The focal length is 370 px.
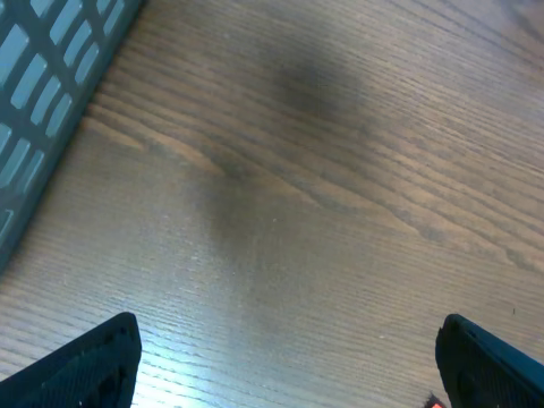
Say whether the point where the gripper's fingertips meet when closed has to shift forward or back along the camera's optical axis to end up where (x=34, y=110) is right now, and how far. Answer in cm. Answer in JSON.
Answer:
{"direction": "forward", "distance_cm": 9.1}

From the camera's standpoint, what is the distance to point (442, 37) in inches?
12.85

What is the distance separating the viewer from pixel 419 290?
28.5 centimetres

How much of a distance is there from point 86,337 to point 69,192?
211mm

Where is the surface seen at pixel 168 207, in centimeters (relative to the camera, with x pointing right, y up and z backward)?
(-7.4, -0.3, -26.9)

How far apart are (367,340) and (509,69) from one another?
0.914 ft

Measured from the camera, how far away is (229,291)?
265 mm

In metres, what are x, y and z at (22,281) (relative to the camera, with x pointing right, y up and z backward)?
(-0.165, -0.051, -0.248)

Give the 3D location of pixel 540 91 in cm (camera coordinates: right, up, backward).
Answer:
(25.2, 10.6, -33.3)

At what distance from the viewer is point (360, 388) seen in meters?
0.27

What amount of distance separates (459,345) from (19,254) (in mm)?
270

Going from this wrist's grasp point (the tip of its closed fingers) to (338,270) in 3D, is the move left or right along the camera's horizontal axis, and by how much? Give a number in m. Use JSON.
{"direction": "right", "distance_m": 0.048}

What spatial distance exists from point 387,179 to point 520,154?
0.13m

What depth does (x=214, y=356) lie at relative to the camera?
256 mm

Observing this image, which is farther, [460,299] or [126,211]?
[460,299]

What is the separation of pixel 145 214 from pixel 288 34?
0.18m

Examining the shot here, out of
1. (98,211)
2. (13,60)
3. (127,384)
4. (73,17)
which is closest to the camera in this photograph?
(127,384)

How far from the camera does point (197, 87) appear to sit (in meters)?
0.29

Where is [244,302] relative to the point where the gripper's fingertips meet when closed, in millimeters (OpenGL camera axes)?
(-22, -37, -170)

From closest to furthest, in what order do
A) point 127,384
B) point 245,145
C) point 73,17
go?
point 127,384
point 73,17
point 245,145

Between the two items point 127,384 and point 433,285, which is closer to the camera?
point 127,384

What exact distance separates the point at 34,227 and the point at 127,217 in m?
0.06

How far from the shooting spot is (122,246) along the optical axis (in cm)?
26.0

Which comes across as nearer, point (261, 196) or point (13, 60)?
point (13, 60)

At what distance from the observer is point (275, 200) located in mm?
281

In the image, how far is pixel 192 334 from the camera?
0.26 m

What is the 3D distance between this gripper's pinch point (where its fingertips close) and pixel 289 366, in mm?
186
